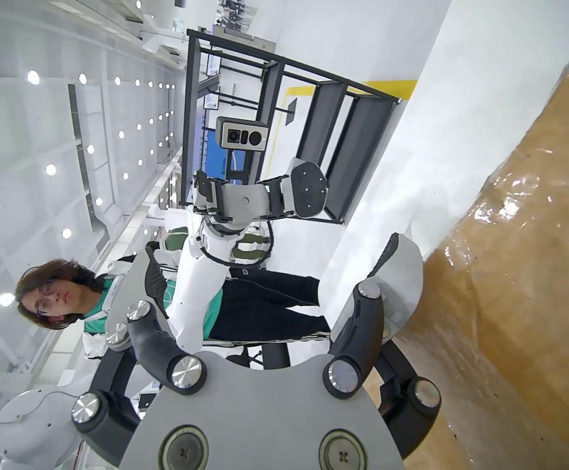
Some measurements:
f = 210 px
Relative to the camera, the spot at pixel x=449, y=211 sits at a depth of 0.2 meters.
The spot at pixel x=42, y=70 has a depth from the camera of 2.8 meters.
Depth comparison of the spot at pixel x=226, y=310 and the spot at pixel x=44, y=133: the farther is the spot at pixel x=44, y=133.
The real-world distance between the spot at pixel x=42, y=70 and the spot at pixel x=226, y=310 is approximately 4.5 meters.
The estimated depth of the spot at pixel x=346, y=115 from the camera is 1.5 meters.
Between the spot at pixel x=71, y=102 and the spot at pixel x=429, y=130, the greater distance from the camera belongs to the spot at pixel x=71, y=102.
